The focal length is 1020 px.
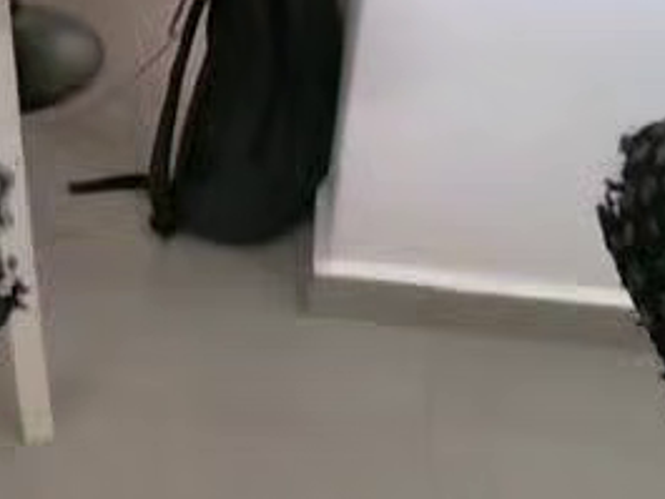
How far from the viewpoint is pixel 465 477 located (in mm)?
1043

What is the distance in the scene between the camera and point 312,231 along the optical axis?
4.084 ft

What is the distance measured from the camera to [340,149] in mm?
1021

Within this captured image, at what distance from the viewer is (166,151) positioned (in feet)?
3.984

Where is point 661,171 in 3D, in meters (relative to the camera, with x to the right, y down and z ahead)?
(0.029, -0.007, 0.094)

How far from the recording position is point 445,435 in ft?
3.528

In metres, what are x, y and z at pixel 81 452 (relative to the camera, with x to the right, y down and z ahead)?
(-0.247, 0.198, 1.009)

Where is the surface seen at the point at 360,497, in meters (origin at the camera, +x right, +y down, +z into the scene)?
(0.023, 0.231, 1.007)

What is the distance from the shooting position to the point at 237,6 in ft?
3.442

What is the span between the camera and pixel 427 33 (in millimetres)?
895

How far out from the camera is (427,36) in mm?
897

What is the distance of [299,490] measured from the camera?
1.016 metres
